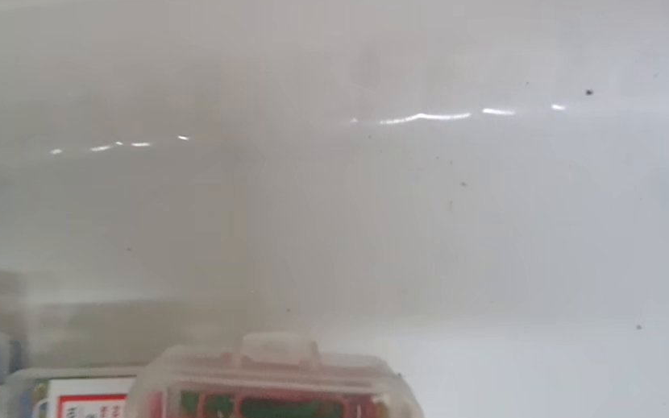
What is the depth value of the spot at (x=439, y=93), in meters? 0.184 metres.
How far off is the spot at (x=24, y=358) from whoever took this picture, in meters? 0.178 metres.
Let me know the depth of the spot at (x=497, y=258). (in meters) 0.186 metres.
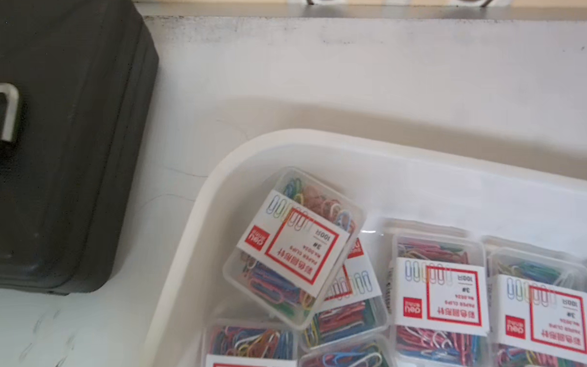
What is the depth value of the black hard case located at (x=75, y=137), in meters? 0.177 metres.
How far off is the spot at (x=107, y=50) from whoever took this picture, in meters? 0.201 metres.
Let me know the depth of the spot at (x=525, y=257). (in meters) 0.192 metres.
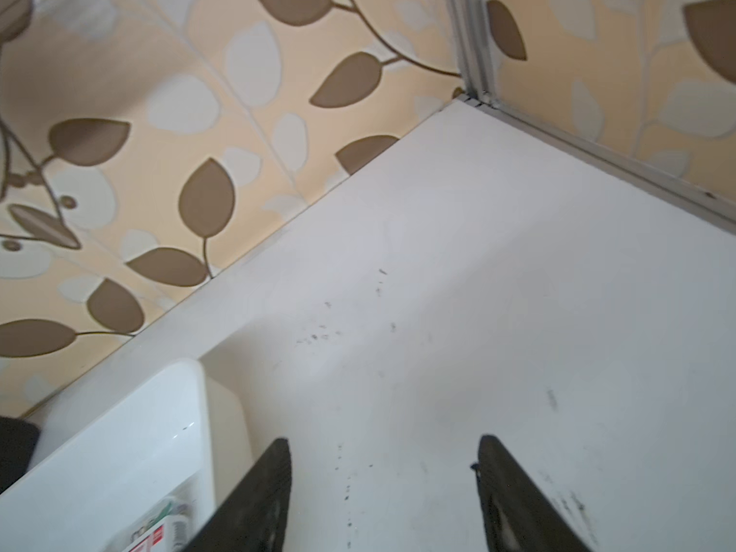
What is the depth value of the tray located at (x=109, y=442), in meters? 0.347 metres.
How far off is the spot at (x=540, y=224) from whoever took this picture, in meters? 0.299 metres.
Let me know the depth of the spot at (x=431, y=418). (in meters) 0.249 metres.
